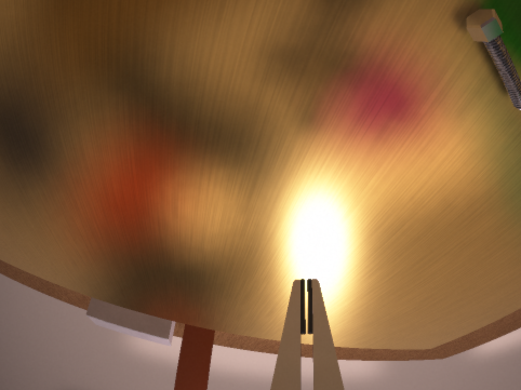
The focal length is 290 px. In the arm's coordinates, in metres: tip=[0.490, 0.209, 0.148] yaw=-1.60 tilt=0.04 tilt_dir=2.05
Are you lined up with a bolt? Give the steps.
Bolt: at (489, 32)
Spot straight below the gripper: (308, 186)
Error right in the picture ~ 0.064 m
Error up in the picture ~ 0.094 m
Picture right, in the arm's axes = (cos(yaw), sin(yaw)) = (cos(-1.60), sin(-1.60)) = (-0.029, -1.000)
Picture up, in the arm's axes = (-sin(yaw), cos(yaw)) = (1.000, -0.029)
Move = error right * picture right + error up * picture up = 0.064 * (-0.029, -1.000) + 0.094 * (1.000, -0.029) = (0.092, -0.067) m
New position = tip + move = (0.490, 0.209) + (0.092, -0.067) = (0.582, 0.142) m
Distance to move = sqrt(0.092**2 + (-0.067)**2) = 0.114 m
Lined up (within 0.02 m)? 0.114 >= 0.02, so no
